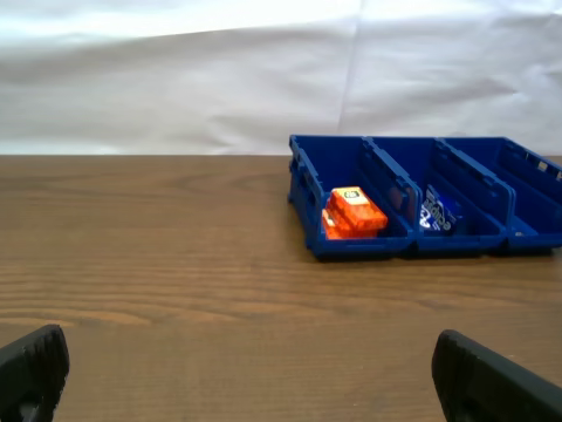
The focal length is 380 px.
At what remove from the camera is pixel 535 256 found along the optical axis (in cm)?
44.7

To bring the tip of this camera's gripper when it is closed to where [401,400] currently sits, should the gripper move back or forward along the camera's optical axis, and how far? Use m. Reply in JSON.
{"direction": "forward", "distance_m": 0.179}

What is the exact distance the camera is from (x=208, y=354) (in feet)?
0.941

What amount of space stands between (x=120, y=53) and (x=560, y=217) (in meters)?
0.573

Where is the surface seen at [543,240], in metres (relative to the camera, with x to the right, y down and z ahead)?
(0.271, 0.031, 0.420)

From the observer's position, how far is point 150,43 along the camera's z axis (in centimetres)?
50.3

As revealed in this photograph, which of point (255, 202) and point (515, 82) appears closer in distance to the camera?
point (255, 202)

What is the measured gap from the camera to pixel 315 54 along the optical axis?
0.544m

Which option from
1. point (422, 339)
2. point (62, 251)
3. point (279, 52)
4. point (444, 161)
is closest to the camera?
point (422, 339)

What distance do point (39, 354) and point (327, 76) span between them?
54.5cm

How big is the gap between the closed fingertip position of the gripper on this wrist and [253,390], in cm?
19.3

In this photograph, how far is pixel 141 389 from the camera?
10.04 inches

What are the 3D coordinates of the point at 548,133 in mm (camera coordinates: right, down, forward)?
(452, -132, 690)

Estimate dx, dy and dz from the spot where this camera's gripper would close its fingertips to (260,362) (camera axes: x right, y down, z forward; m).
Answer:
(-0.006, 0.079, 0.191)

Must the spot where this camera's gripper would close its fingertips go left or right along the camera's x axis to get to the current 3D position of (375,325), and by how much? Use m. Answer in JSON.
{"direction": "right", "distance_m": 0.089}

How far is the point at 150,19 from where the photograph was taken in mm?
489

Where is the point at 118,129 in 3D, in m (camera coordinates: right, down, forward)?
(-0.246, -0.123, 0.552)

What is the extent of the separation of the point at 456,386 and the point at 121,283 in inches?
12.52

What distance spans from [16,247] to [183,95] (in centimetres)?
30.3

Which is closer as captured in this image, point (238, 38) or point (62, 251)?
point (62, 251)

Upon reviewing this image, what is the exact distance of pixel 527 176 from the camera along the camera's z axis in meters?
0.482

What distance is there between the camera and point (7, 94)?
0.499m

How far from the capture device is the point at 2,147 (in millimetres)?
533

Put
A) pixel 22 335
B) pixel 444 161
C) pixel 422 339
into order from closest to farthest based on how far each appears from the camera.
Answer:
pixel 22 335
pixel 422 339
pixel 444 161

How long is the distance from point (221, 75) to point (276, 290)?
1.093ft

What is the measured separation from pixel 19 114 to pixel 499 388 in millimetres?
635
